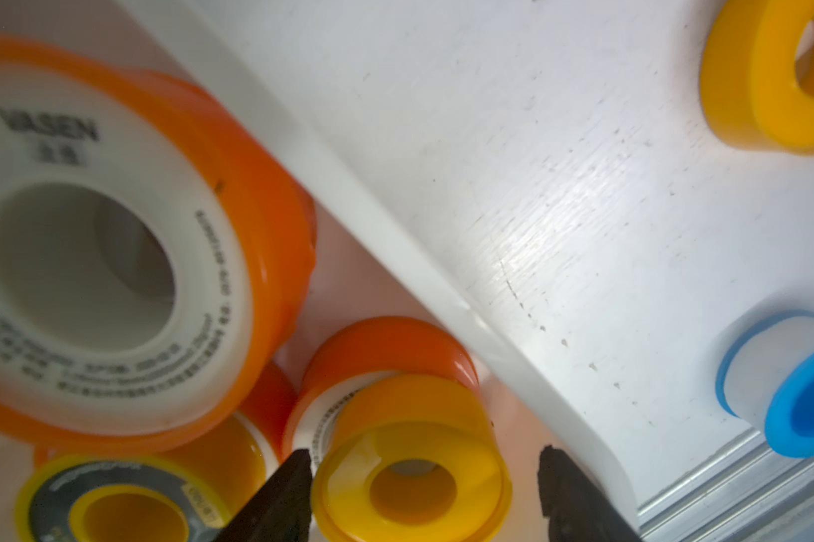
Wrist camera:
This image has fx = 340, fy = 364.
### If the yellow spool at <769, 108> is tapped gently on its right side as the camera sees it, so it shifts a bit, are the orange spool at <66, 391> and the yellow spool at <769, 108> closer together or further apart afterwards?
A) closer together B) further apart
A) closer together

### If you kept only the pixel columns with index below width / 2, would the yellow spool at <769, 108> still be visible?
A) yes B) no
B) no

